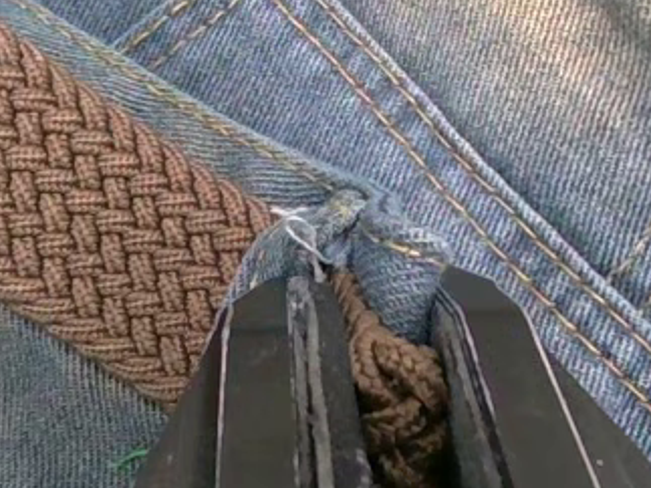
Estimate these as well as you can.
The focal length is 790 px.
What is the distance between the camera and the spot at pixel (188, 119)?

about 11.2 cm

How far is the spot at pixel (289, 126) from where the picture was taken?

about 11.9 cm

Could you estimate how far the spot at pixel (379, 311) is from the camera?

about 8.6 cm

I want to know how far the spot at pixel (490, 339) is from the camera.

about 7.4 cm

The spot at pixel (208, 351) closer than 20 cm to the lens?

yes

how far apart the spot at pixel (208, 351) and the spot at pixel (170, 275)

about 2.6 cm

